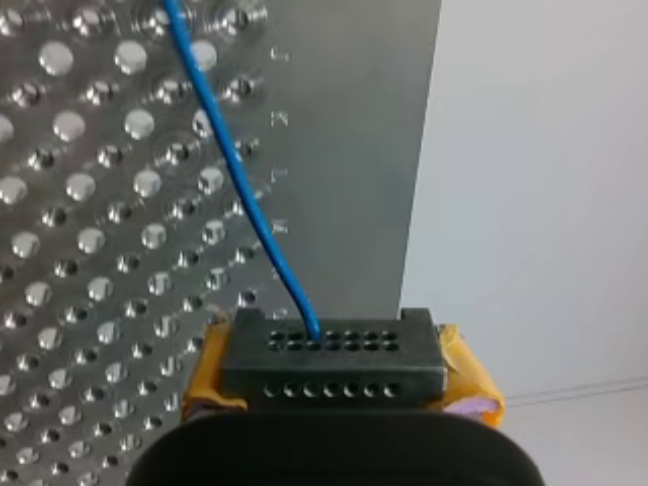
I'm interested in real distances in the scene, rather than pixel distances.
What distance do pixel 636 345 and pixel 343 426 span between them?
1.490m

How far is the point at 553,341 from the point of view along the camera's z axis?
131.5cm

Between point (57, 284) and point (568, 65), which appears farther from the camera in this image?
point (568, 65)

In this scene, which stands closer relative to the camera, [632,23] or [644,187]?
[632,23]

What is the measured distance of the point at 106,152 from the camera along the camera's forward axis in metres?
0.192

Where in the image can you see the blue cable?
(246,193)

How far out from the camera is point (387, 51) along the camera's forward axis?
0.638ft

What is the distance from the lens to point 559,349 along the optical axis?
1.331 m

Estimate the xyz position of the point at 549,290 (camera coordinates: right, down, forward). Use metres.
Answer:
(0.457, 0.097, 1.235)

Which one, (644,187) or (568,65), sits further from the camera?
(644,187)

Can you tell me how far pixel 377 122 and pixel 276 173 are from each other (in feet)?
0.125

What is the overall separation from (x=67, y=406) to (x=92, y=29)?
0.147m

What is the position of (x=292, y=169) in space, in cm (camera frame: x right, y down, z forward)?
(-1.1, -2.5, 20.8)

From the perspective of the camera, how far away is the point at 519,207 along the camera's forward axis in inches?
43.59

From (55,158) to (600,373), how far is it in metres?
1.442

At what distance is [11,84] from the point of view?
6.92 inches

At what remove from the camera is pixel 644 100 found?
1032 mm

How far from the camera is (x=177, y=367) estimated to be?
24.4 centimetres
